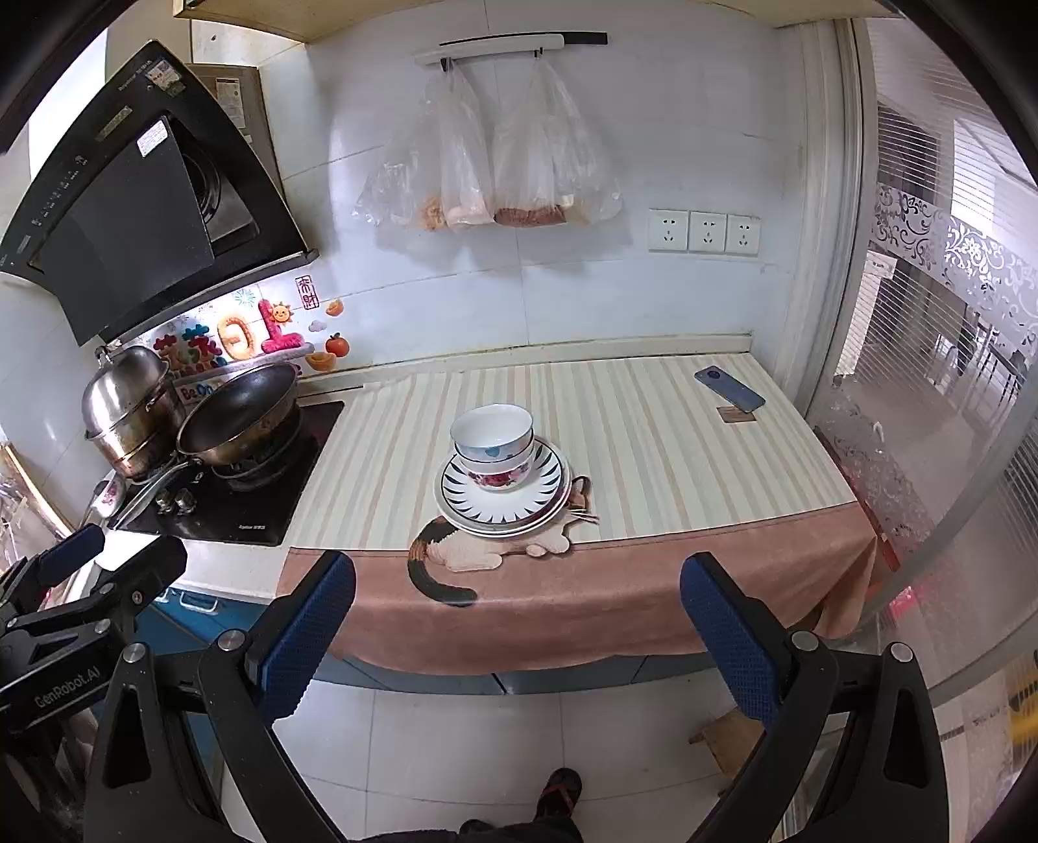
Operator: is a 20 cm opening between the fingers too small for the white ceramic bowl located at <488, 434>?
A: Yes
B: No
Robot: B: No
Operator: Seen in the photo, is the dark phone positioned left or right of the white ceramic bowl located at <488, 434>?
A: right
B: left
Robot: A: right
